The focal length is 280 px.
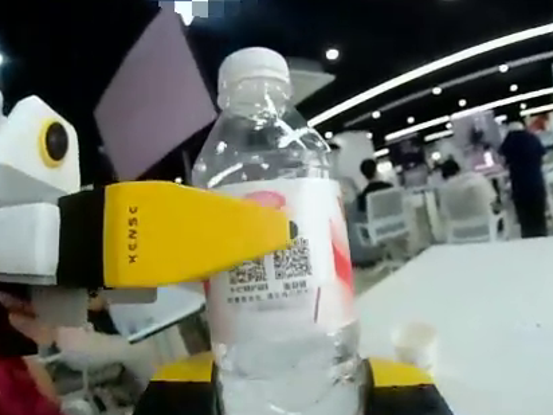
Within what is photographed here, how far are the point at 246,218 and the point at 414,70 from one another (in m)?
4.497

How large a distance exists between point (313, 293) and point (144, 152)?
2.575 ft

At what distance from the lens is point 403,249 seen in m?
2.985

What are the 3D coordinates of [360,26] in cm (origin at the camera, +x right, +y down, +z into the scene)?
(89.6, -206.6, 263.7)

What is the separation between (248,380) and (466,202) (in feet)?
8.477

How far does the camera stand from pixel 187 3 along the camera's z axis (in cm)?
157.3

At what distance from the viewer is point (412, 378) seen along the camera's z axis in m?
0.074

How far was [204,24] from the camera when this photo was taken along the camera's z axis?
2.217 meters

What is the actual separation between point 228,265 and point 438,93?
5.732 m

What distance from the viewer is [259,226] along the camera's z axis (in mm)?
74

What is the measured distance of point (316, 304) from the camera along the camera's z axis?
83mm

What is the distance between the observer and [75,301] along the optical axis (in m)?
0.076

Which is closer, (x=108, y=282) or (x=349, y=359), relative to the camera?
(x=108, y=282)

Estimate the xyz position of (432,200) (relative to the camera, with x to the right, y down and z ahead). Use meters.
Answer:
(1.981, -0.120, 3.243)

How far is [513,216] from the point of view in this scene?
77.16 inches

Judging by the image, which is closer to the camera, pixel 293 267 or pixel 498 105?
pixel 293 267

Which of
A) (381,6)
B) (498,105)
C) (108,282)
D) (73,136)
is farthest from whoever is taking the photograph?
(498,105)
